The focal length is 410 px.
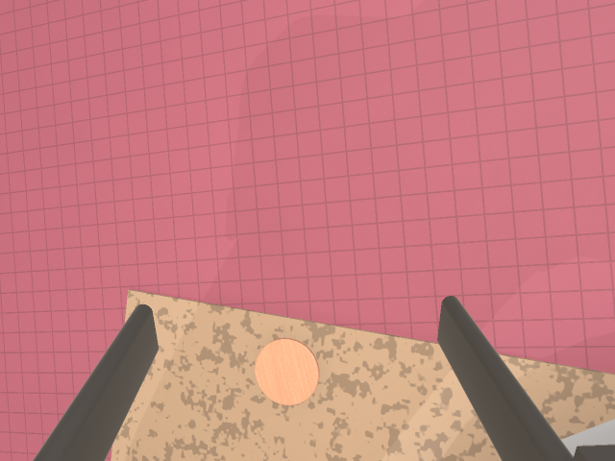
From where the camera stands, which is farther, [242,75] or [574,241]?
[242,75]

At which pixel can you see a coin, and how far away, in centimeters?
[286,371], 14.1 centimeters

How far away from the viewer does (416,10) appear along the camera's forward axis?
5.27 inches

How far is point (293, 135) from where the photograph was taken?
0.472 feet

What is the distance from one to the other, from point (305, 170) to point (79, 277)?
101 mm

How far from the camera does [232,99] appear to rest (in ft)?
0.49

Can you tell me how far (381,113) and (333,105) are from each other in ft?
0.06

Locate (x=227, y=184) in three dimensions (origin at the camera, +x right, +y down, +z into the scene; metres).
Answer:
(-0.029, -0.017, 0.150)

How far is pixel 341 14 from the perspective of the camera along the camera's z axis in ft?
0.46

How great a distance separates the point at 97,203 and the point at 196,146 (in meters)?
0.05

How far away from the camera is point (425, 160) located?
13.4cm

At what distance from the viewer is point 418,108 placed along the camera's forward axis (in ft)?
0.44

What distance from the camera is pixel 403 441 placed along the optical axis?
13.4 centimetres

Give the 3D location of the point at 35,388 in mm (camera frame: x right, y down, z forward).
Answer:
(-112, 65, 170)

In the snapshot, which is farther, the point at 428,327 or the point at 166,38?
the point at 166,38

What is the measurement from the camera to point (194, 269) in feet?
0.50

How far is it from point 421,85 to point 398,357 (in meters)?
0.09
